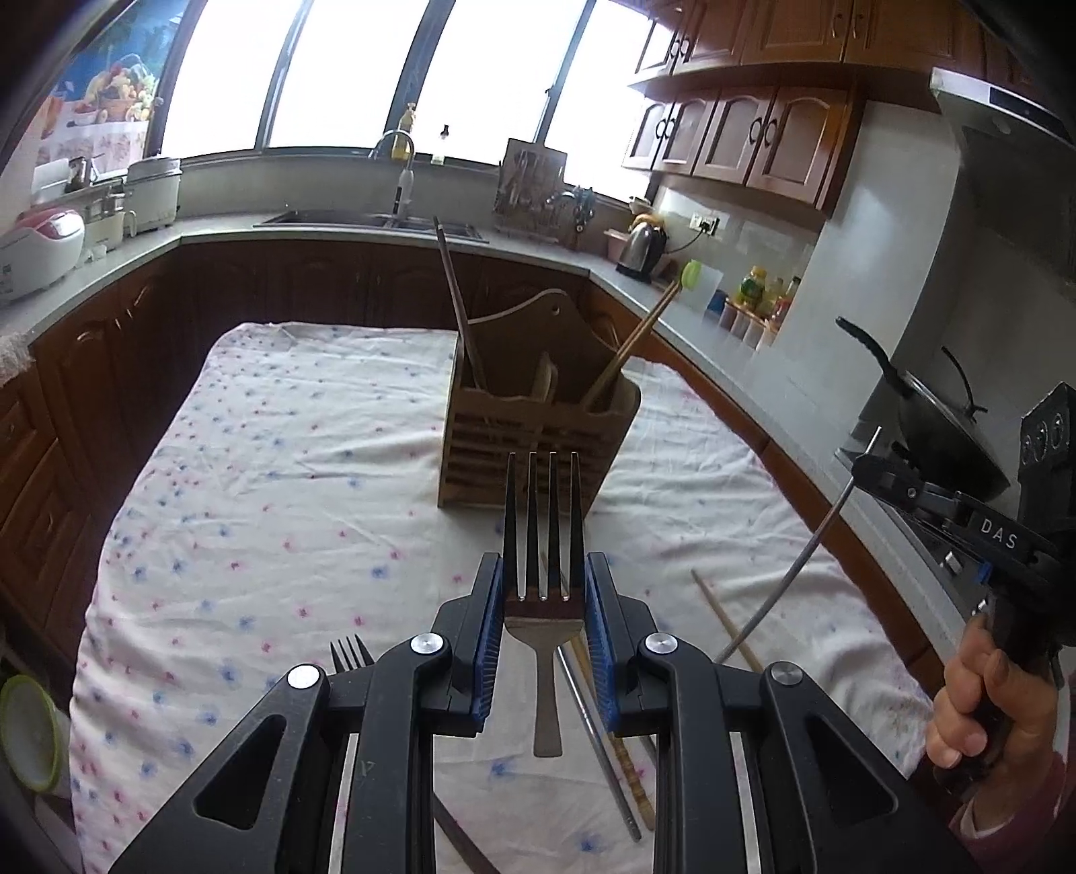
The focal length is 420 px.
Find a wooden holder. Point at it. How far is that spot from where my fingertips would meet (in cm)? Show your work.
Where the fingertips would meet: at (539, 566), depth ≈ 13.1 cm
Wooden holder: at (502, 420), depth ≈ 33.8 cm
Forward = object depth − fingertip depth = 33.8 − 13.1 = 20.7 cm
Right of the fingertips ≈ -3.0 cm
Down from the fingertips ≈ -6.5 cm
Total distance = √(forward² + right² + down²) = √(20.7² + (-3.0)² + (-6.5)²) = 21.9 cm
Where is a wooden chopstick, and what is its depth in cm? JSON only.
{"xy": [726, 620], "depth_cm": 35.9}
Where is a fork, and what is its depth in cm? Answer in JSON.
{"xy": [547, 620], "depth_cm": 10.7}
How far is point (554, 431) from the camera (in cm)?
35.3
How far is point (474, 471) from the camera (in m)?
0.369
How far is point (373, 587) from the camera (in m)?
0.295
